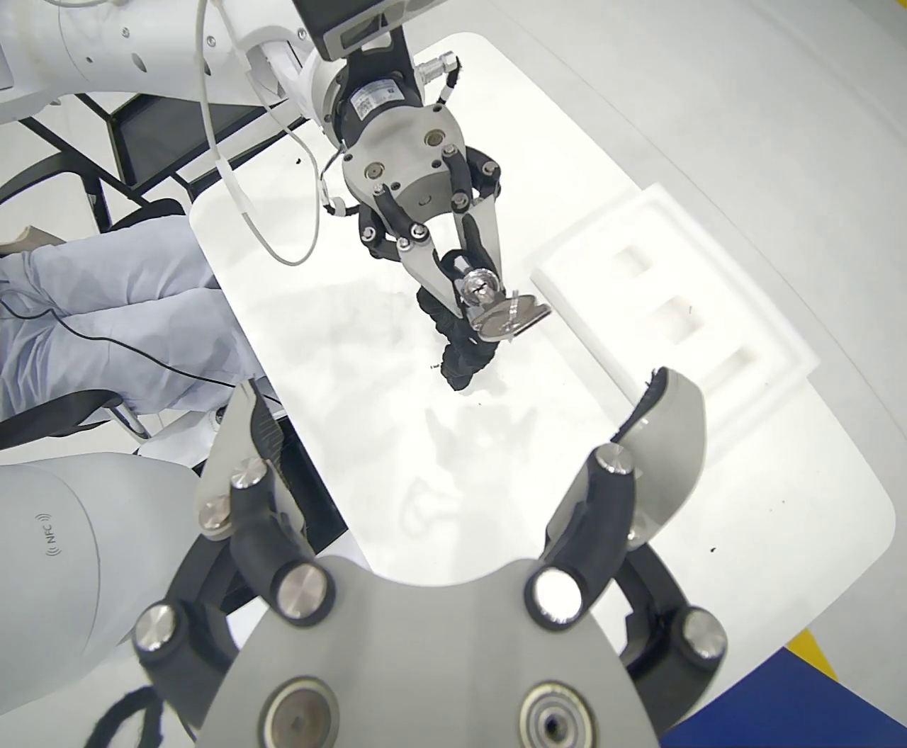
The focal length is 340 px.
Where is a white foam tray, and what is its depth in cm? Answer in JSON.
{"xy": [643, 287], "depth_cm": 41.8}
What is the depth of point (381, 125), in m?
0.199
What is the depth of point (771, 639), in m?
0.349
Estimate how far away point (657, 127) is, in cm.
116.2
